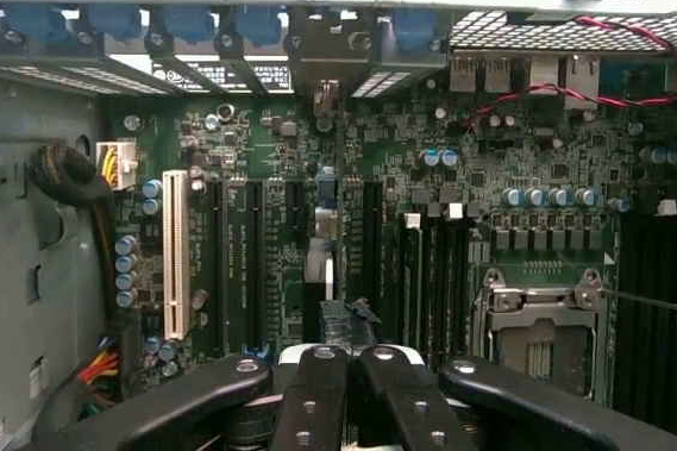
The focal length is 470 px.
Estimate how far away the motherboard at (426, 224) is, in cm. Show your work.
Real span ≈ 27.1 cm
Endpoints: (118, 215), (617, 231)
Span in pixels = √((617 - 118)² + (231 - 215)²) = 499 px
Depth = focal length × real span / span in pixels = 470 × 27.1 / 499 = 25.5 cm
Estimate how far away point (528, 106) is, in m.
0.250
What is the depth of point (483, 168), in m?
0.252
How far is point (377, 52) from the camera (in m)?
0.137
